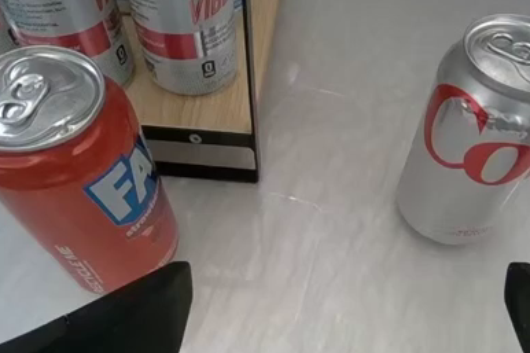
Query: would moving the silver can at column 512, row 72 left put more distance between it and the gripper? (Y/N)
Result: N
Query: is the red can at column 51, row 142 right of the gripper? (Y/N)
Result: N
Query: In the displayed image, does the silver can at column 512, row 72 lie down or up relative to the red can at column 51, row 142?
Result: up
